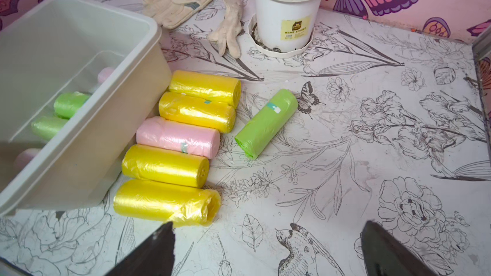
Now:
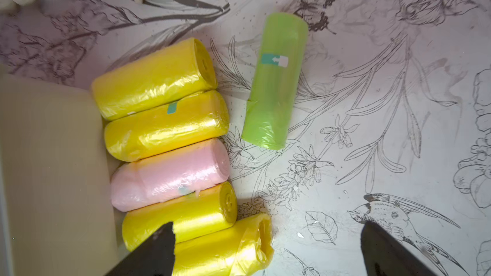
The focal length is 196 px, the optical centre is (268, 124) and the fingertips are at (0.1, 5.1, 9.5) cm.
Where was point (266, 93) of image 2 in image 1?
[260, 120]
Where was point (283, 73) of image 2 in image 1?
[274, 115]
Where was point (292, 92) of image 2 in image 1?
[275, 129]
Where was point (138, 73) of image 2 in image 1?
[200, 78]
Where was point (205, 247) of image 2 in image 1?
[170, 191]
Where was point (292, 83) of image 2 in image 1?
[277, 125]
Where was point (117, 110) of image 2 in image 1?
[178, 88]
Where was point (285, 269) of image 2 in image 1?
[208, 252]
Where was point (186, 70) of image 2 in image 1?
[226, 89]
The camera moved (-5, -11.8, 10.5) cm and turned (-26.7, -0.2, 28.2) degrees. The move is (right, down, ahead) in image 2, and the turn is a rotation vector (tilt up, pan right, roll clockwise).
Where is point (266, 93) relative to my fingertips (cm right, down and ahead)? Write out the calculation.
Same point in image 1: (260, 120)
Lens distortion: small
Corrected for the turn = (260, 120) rotated by (26.7, 0.2, -28.2) degrees = (234, 30)
Shift in y = 30 - 93 = -63 px
Pixels from centre = 30 - 124 = -94 px
Depth = (focal length * move down - pixels from centre * move ahead) / shift = (196 * (-11.8) - (-94) * 10.5) / (-63) = (-2312.8 - (-987)) / (-63) = -1325.8 / (-63) = 21.0 cm
Right of the camera: about -0.3 cm
Down from the camera: about -3.1 cm
From the fingertips = (right, down, depth) - fingertips = (-0.3, -3.1, 21.0) - (0.1, 5.1, 9.5) = (-0.4, -8.2, 11.5) cm
If I closed now, would that point be between the fingertips? no
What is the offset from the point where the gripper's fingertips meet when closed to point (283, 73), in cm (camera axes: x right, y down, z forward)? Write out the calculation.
Same point in image 1: (274, 115)
Lens distortion: small
Corrected for the turn = (274, 115) rotated by (26.7, 0.2, -28.2) degrees = (245, 16)
Shift in y = 16 - 73 = -57 px
Pixels from centre = 16 - 124 = -108 px
Depth = (focal length * move down - pixels from centre * move ahead) / shift = (196 * (-11.8) - (-108) * 10.5) / (-57) = (-2312.8 - (-1134)) / (-57) = -1178.8 / (-57) = 20.7 cm
Right of the camera: about 1.5 cm
Down from the camera: about -5.0 cm
From the fingertips = (right, down, depth) - fingertips = (1.5, -5.0, 20.7) - (0.1, 5.1, 9.5) = (1.4, -10.1, 11.2) cm
If I closed now, would that point be between the fingertips? no
